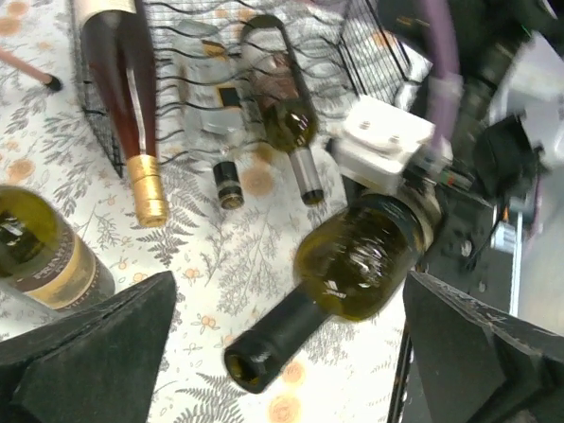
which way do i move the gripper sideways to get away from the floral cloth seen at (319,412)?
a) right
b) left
b
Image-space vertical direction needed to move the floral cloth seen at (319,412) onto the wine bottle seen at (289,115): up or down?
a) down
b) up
b
